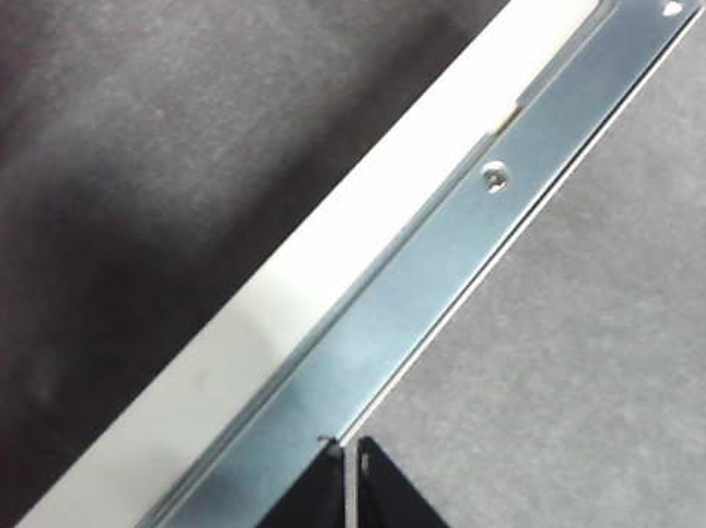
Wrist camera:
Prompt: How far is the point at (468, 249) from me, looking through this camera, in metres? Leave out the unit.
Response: 0.165

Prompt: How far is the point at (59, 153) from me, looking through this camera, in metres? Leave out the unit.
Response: 0.184

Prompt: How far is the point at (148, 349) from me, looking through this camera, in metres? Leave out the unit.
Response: 0.181

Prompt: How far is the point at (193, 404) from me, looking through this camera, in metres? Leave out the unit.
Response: 0.145

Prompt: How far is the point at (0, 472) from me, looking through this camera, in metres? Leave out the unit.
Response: 0.167

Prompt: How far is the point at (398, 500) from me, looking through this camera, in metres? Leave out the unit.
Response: 0.093

